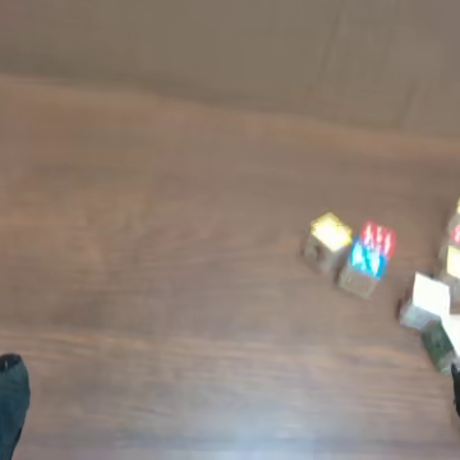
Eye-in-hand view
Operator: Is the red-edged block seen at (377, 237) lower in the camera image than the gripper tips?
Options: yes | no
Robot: no
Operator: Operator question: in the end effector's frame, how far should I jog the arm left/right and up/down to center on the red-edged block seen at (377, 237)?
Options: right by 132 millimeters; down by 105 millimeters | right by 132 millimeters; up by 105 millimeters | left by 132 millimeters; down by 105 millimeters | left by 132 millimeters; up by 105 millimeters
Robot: right by 132 millimeters; down by 105 millimeters
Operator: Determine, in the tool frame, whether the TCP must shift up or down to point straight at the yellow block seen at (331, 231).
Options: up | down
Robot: down
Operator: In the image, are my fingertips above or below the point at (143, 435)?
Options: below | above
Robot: above
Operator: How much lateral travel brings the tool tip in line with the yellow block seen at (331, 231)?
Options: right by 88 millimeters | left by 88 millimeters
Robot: right by 88 millimeters
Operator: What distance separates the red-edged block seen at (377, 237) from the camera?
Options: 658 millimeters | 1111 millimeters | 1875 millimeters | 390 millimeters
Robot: 390 millimeters
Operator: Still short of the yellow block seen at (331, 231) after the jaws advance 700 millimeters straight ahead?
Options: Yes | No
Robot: No
